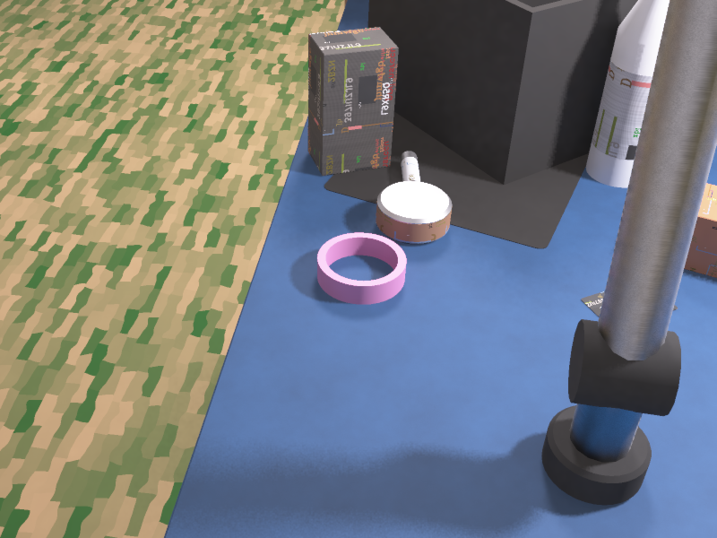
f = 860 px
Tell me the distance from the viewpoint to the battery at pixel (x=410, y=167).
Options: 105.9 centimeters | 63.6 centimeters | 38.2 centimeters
105.9 centimeters

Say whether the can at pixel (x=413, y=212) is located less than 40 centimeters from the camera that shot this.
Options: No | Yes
No

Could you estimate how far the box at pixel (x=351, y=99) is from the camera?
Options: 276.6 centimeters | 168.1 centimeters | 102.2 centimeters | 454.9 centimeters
102.2 centimeters

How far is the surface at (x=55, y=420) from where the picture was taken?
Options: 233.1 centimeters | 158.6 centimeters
158.6 centimeters

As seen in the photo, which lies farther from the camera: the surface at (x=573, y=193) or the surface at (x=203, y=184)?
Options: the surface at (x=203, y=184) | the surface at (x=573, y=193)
the surface at (x=203, y=184)

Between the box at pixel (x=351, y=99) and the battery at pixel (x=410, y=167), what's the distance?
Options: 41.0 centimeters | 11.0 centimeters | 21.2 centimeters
11.0 centimeters

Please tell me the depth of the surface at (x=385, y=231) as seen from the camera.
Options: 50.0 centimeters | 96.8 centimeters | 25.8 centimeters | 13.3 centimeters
96.8 centimeters

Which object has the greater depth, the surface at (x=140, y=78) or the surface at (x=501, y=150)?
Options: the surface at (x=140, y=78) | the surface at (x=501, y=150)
the surface at (x=140, y=78)

